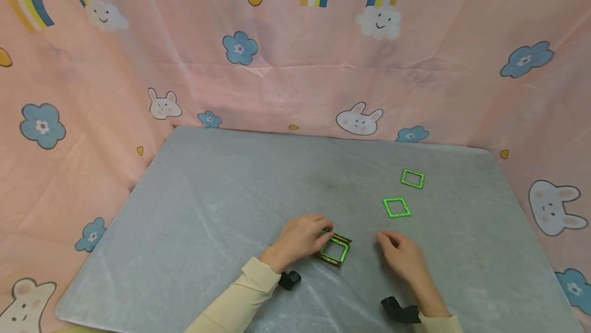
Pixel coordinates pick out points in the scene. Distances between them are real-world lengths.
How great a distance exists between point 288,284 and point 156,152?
57.3cm

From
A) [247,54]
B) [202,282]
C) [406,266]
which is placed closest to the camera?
[406,266]

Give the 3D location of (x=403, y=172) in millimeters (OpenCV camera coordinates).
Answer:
(325, 17, 623)

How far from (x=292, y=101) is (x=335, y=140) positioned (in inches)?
7.89

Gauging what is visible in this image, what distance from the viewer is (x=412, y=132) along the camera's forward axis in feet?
2.156

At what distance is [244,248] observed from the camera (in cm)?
51.4

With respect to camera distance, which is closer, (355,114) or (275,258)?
(275,258)

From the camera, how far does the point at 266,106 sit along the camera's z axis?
641mm

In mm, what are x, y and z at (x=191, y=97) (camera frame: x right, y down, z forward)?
(-288, -229, 673)

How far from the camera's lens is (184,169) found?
0.658 metres

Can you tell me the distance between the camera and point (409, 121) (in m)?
0.637

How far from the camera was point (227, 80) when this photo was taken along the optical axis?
0.605m

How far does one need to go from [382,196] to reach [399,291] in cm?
23.2

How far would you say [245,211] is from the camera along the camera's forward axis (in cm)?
56.6

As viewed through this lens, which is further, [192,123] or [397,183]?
[192,123]

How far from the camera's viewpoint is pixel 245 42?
52.5 cm

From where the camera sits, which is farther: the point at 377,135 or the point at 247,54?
the point at 377,135

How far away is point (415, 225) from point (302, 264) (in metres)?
0.288

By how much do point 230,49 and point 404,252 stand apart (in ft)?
2.032

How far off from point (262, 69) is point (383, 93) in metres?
0.319

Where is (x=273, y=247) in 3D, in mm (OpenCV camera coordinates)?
(-27, 170, 420)

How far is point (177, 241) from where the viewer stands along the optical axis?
525mm

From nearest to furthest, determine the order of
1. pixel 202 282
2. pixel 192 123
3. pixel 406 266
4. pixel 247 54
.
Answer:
pixel 406 266 < pixel 202 282 < pixel 247 54 < pixel 192 123
